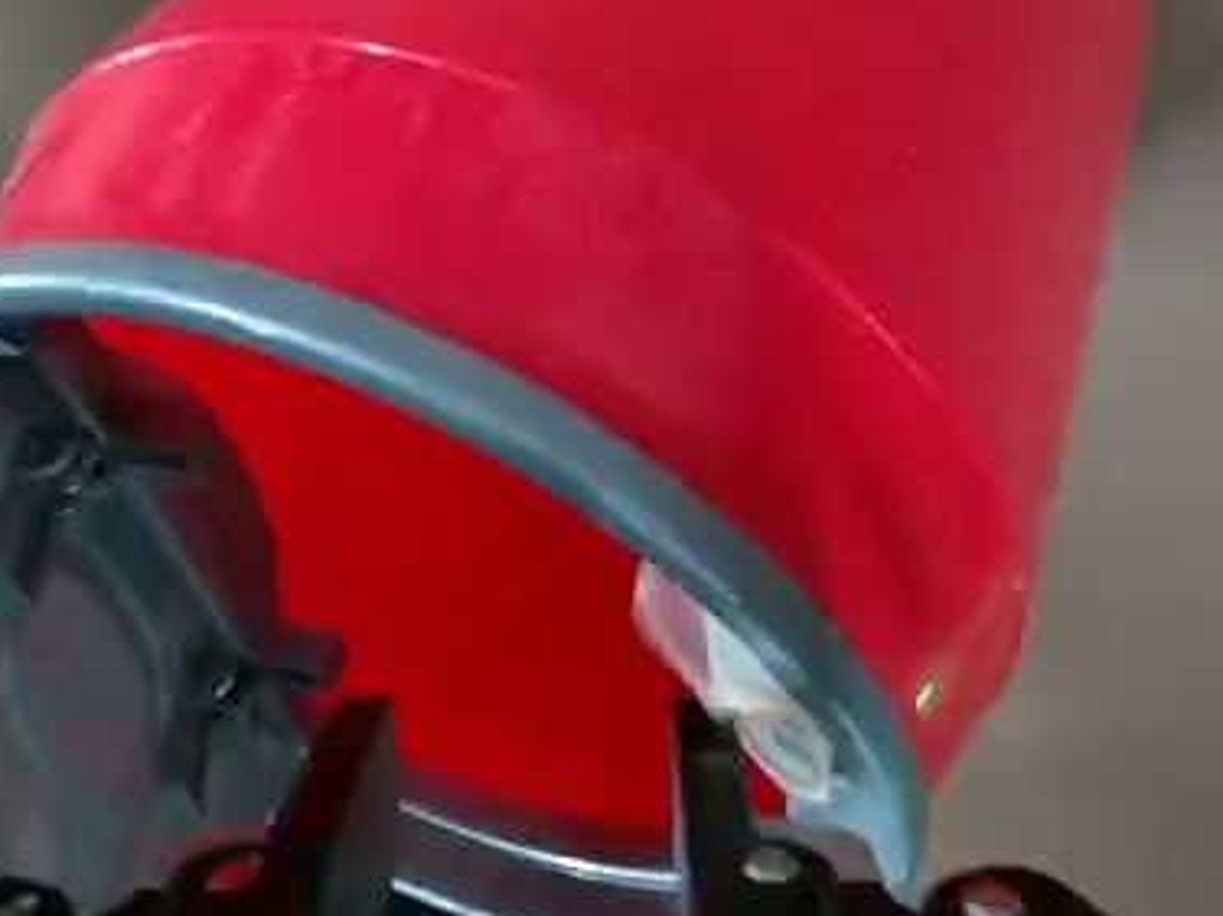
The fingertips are 0.212 meters off the floor.
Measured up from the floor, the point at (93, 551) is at 0.204 meters.
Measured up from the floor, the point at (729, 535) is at 0.202 meters.
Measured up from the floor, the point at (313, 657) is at 0.188 meters.
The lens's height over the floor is 0.273 meters.
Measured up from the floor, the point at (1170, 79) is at 0.000 meters.
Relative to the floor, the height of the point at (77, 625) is 0.213 meters.
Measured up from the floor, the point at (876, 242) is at 0.161 meters.
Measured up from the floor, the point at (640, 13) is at 0.148 meters.
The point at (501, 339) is 0.197 meters above the floor.
